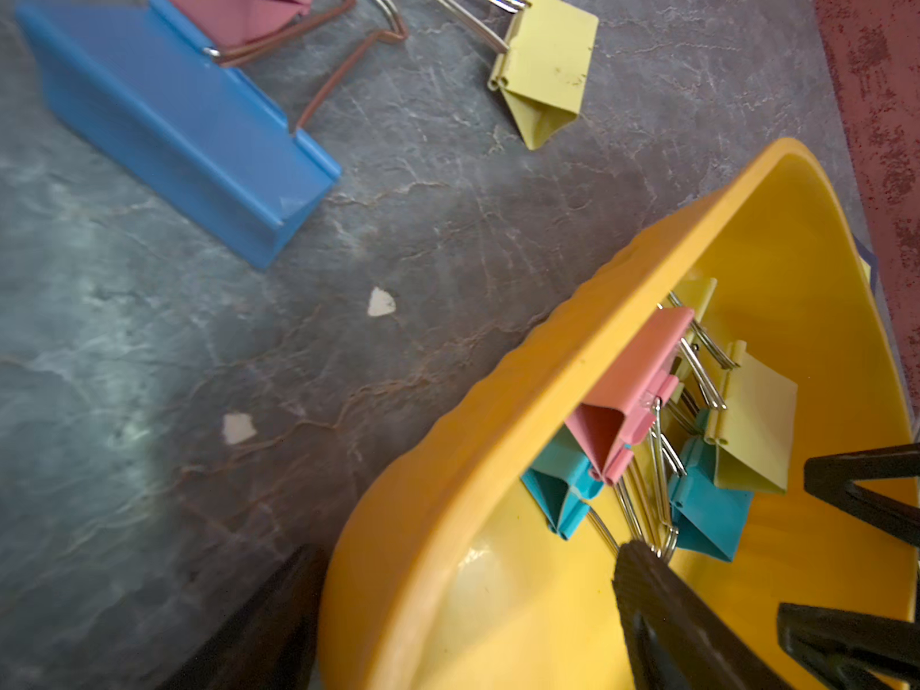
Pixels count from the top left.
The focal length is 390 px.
Query: Swiping the blue clip near (x=178, y=116) away from the gripper: right or left, from the camera's view? Format: JSON
Result: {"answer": "left"}
Query: Passing an item from the spot of the yellow binder clip near (x=542, y=63) to the spot of the blue clip near (x=178, y=116), which image direction does it move: left or right? Format: JSON
Result: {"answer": "left"}
Query: Someone says the blue clip near (x=178, y=116) is farther from the camera than the yellow binder clip near (x=542, y=63). Are they right? Format: JSON
Result: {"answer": "no"}
